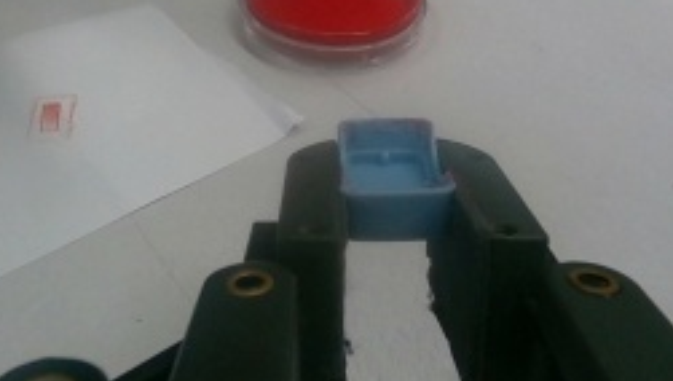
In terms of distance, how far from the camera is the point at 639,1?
0.912ft

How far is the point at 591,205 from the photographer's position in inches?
7.56

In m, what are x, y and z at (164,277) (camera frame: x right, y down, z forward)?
(-0.048, 0.024, 0.166)

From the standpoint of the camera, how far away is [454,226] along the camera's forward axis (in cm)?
8.6

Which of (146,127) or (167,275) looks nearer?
(167,275)

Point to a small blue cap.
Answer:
[390, 170]

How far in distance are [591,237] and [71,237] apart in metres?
0.158

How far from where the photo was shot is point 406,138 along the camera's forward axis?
99 millimetres

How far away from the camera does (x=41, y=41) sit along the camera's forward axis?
0.232 m

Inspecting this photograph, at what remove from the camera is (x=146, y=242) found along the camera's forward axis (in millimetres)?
173

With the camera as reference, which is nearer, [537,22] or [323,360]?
[323,360]

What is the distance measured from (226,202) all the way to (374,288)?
0.176 feet

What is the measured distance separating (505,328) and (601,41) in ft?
0.715

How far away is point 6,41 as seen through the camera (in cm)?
23.1

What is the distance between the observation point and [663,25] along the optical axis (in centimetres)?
26.6

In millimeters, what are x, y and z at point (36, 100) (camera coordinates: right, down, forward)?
(-109, -33, 209)

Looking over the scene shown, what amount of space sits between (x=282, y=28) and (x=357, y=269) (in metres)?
0.105

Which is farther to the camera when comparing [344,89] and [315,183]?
[344,89]
